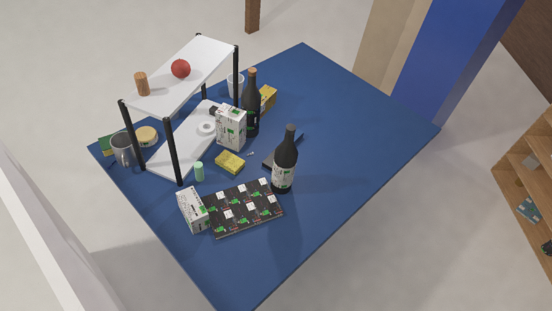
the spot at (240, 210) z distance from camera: 1.131 m
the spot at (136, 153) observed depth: 1.146 m
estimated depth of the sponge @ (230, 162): 1.240 m
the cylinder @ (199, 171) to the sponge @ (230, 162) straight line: 0.125 m
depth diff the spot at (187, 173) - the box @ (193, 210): 0.178 m
